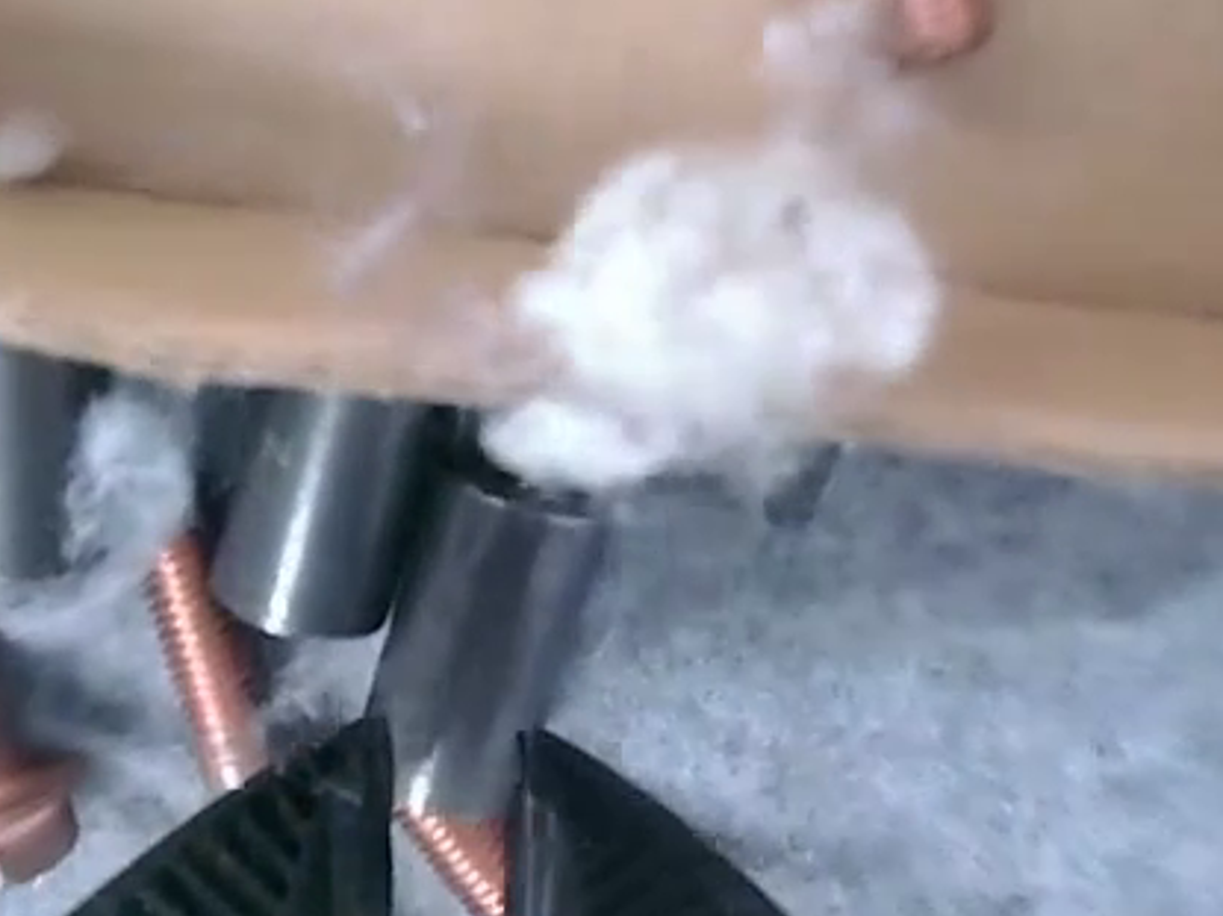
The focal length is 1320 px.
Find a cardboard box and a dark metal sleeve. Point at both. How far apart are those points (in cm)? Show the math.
Cardboard box: pixel (1165, 184), depth ~ 12.4 cm
Dark metal sleeve: pixel (490, 611), depth ~ 13.3 cm
Offset across the image ~ 7.5 cm
Depth offset = 13.3 - 12.4 = 0.9 cm
Straight-line distance = sqrt(offset across the image**2 + depth offset**2) = sqrt(7.5**2 + 0.9**2) = 7.6 cm
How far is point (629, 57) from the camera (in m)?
0.123
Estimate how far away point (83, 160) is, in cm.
12.9
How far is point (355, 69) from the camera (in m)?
0.125
